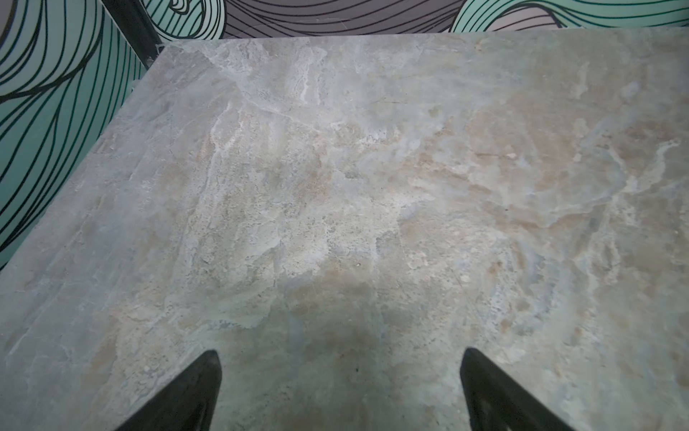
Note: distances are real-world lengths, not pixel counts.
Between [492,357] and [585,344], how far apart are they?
5.2 centimetres

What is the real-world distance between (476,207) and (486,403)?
0.425 ft

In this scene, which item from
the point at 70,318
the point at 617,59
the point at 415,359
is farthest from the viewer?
the point at 617,59

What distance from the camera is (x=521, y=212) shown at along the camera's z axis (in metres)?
0.176

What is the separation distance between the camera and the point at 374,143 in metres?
0.217

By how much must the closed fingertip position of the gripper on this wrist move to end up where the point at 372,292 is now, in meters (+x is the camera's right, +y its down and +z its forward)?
(0.019, -0.006, 0.057)

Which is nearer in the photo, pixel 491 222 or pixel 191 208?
pixel 491 222

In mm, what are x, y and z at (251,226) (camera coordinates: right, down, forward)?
(-68, 7, 181)

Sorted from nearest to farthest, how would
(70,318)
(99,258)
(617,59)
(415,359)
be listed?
1. (415,359)
2. (70,318)
3. (99,258)
4. (617,59)

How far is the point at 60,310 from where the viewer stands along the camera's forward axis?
0.158m

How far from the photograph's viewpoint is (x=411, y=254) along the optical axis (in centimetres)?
16.4

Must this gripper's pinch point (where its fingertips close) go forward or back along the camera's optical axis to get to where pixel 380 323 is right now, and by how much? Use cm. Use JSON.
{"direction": "forward", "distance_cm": 4.8}

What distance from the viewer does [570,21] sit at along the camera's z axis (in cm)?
32.4

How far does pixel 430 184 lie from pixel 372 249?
0.235ft

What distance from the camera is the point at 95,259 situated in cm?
17.5

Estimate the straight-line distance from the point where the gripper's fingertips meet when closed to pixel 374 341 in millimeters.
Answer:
50

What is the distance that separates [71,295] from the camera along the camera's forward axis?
0.163 metres

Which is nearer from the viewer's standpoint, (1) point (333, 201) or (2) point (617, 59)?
(1) point (333, 201)

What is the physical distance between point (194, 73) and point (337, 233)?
272 millimetres

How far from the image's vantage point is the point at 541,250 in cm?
16.0

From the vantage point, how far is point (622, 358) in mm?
129

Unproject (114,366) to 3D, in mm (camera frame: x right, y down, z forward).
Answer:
(-133, 82, 140)

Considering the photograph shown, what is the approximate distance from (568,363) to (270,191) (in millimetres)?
214

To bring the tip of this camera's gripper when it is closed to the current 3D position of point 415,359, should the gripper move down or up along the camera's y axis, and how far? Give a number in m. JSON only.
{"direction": "down", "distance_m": 0.023}

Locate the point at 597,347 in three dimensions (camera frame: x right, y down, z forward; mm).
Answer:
(141, 67, 132)

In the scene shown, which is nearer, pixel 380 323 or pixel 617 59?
pixel 380 323

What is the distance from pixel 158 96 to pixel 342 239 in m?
0.270
